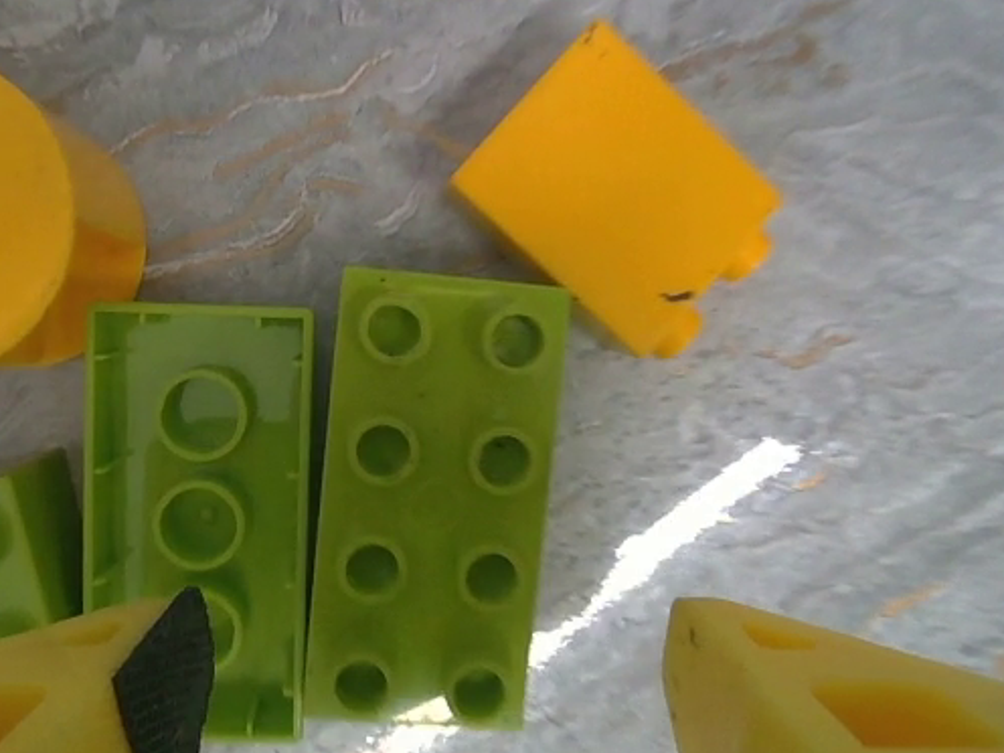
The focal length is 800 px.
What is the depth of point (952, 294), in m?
0.132
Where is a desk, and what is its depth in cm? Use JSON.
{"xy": [371, 19], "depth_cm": 12.4}
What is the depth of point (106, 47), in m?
0.121
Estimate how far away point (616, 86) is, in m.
0.112
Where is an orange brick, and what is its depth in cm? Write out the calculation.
Pixel: (618, 211)
Opposite edges: (523, 99), (720, 279)
Apparent size = √((720 - 523)² + (279 - 99)²) = 267 px
Physical size ≈ 3.8 cm
Depth = focal length · physical size / apparent size = 800 · 3.8 / 267 = 11.4 cm
